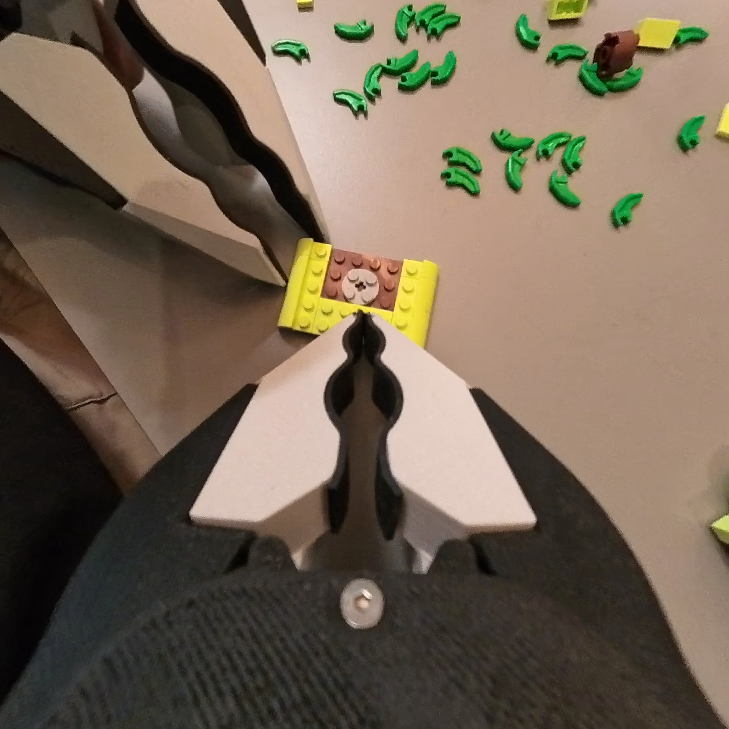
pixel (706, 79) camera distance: 17.1 centimeters
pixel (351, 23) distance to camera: 17.8 centimeters
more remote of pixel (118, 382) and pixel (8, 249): pixel (8, 249)
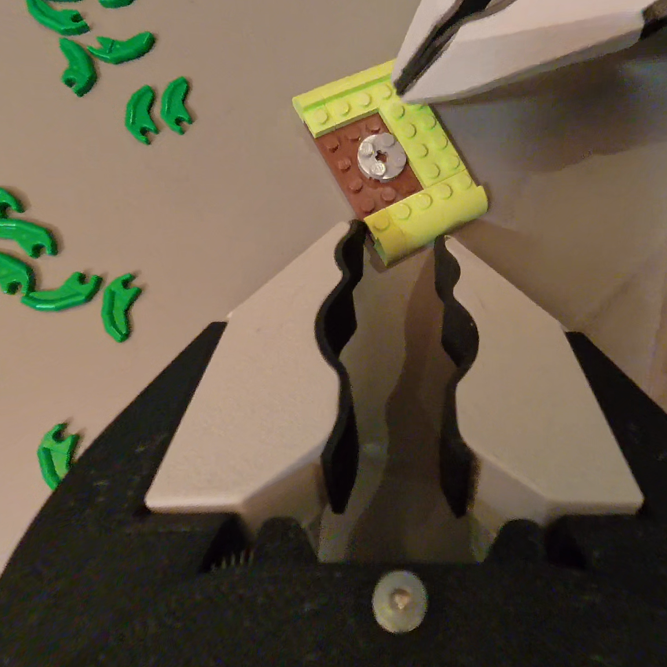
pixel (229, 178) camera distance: 15.2 centimeters
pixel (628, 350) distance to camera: 14.9 centimeters
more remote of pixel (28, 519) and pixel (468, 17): pixel (28, 519)
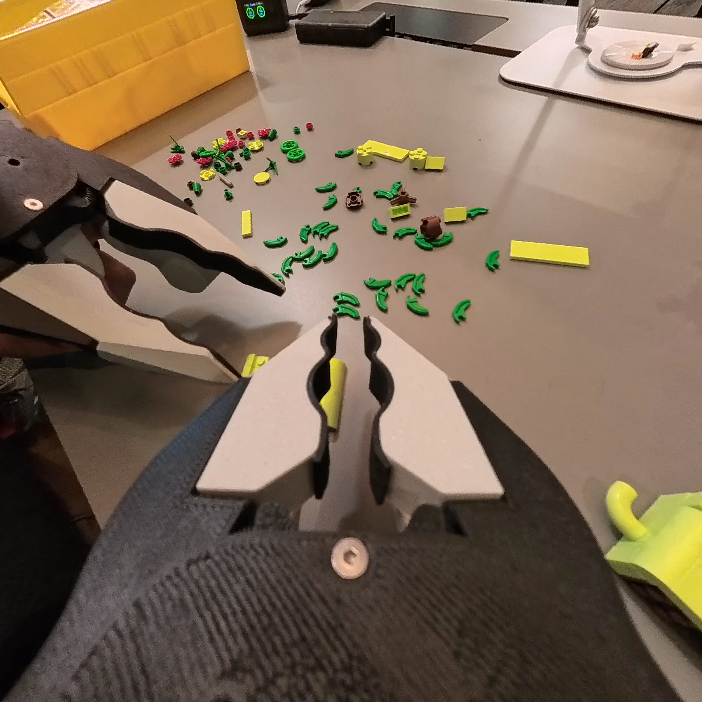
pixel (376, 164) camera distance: 29.1 centimeters
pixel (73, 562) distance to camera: 15.7 centimeters
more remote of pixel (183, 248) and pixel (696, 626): pixel (183, 248)
